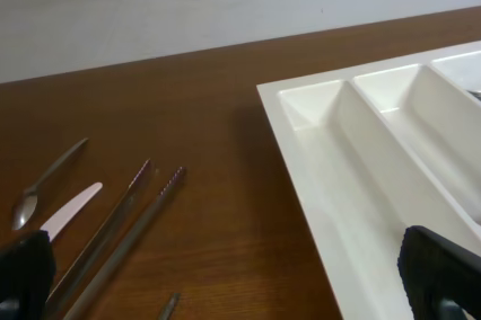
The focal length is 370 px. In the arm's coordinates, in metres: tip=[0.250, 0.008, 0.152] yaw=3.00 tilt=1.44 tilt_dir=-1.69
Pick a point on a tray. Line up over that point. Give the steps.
Tray: at (407, 157)
Going straight down, the gripper lands: below the image
Offset right in the image ≈ 0.121 m
Offset up in the image ≈ 0.160 m
Image right, in the arm's axes = (cos(yaw), sin(yaw)) = (cos(3.00), sin(3.00)) = (-0.990, 0.141)
Image up, in the arm's axes = (-sin(yaw), cos(yaw)) = (-0.141, -0.990)
Move = offset right × image right + offset up × image up = 0.121 × (-0.990, 0.141) + 0.160 × (-0.141, -0.990) = (-0.142, -0.141) m
Target = tip + move = (0.250, 0.008) + (-0.142, -0.141) = (0.108, -0.133) m
Length of the move = √((-0.142)² + (-0.141)²) = 0.200 m
Lined up before the move (within 0.02 m)? 0.200 ≥ 0.02, so no
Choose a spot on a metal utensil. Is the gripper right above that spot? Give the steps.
Metal utensil: at (26, 206)
Going straight down, the gripper lands: below the image
Offset right in the image ≈ -0.226 m
Offset up in the image ≈ 0.186 m
Image right, in the arm's axes = (cos(yaw), sin(yaw)) = (cos(3.00), sin(3.00)) = (-0.990, 0.141)
Image up, in the arm's axes = (-sin(yaw), cos(yaw)) = (-0.141, -0.990)
Move = offset right × image right + offset up × image up = -0.226 × (-0.990, 0.141) + 0.186 × (-0.141, -0.990) = (0.198, -0.216) m
Target = tip + move = (0.250, 0.008) + (0.198, -0.216) = (0.448, -0.208) m
Length of the move = √(0.198² + (-0.216)²) = 0.293 m
Lined up (within 0.02 m)? 0.293 ≥ 0.02, so no
